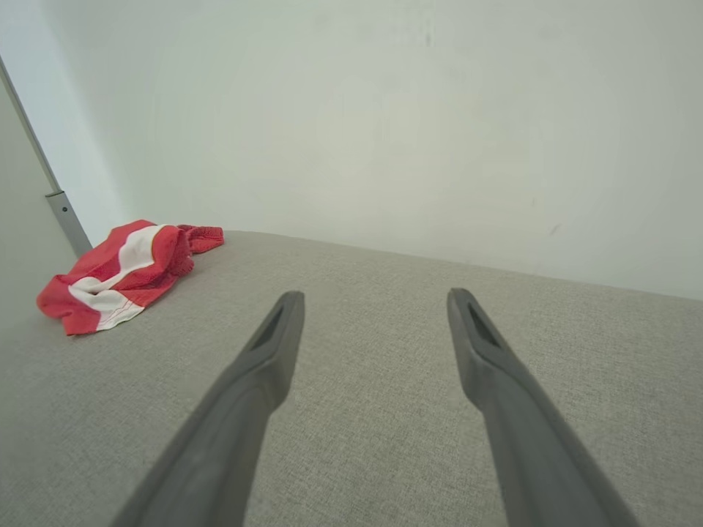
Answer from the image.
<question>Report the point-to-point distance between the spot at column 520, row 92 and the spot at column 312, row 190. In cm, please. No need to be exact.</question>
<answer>38 centimetres</answer>
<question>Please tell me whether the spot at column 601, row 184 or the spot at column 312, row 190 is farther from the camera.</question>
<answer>The spot at column 312, row 190</answer>
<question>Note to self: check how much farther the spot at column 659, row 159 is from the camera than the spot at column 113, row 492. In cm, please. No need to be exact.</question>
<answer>17 centimetres</answer>
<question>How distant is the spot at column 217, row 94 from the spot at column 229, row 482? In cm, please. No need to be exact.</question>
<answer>79 centimetres</answer>
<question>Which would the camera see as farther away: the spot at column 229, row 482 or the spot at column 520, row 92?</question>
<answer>The spot at column 520, row 92</answer>
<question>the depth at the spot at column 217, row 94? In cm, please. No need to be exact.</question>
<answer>72 centimetres</answer>
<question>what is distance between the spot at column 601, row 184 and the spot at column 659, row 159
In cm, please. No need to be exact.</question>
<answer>6 centimetres</answer>
